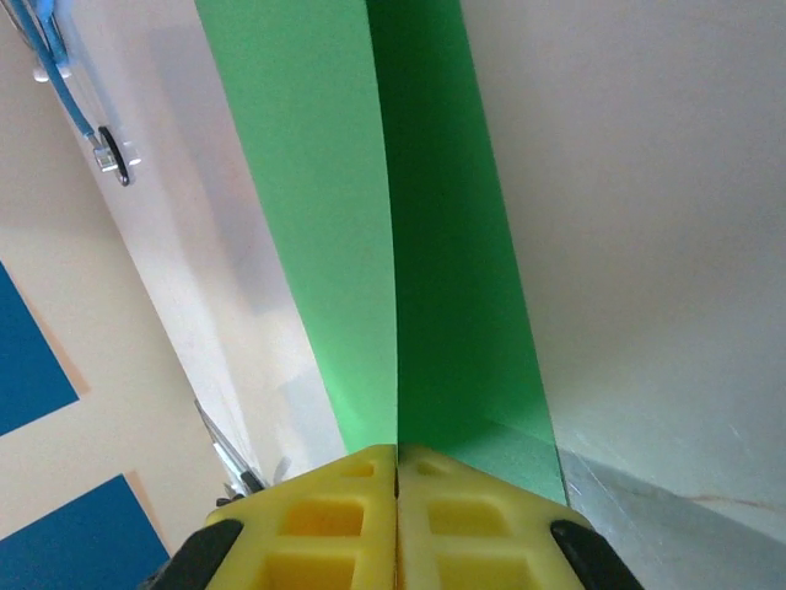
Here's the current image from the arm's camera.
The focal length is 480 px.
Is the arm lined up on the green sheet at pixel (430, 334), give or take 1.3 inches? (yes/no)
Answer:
Yes
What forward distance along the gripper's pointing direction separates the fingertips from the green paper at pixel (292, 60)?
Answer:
Approximately 2.1 inches
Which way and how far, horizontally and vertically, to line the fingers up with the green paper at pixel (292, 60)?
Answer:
1.0 inches left and 2.8 inches up
